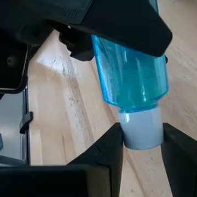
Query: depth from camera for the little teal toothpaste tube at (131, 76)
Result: 81 mm
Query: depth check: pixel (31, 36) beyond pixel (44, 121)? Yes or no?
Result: no
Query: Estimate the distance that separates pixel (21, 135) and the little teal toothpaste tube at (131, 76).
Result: 457 mm
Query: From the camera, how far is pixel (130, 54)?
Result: 79 mm
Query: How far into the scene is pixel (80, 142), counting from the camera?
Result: 296 mm
